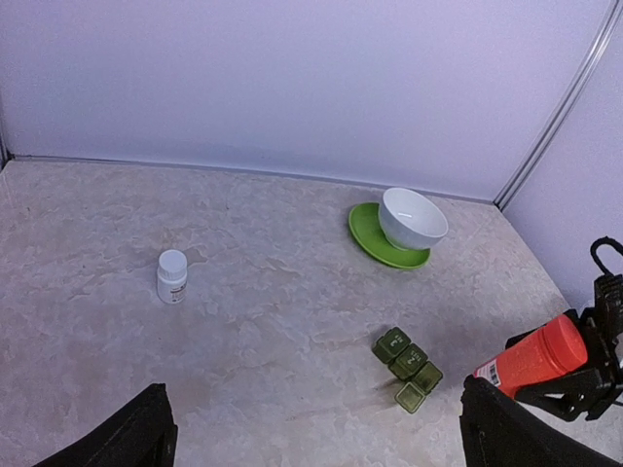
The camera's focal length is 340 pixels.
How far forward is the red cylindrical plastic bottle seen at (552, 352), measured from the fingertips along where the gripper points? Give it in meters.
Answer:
0.099 meters
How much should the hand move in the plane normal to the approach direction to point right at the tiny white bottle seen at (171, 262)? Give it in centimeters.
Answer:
14.2 centimeters to the left / 8.1 centimeters down
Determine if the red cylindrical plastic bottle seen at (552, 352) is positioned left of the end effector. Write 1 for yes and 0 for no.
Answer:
0
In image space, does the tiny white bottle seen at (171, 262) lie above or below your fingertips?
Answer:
above
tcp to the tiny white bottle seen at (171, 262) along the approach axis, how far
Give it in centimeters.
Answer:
21.8 centimeters
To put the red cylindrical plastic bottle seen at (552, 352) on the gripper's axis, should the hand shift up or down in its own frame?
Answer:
down
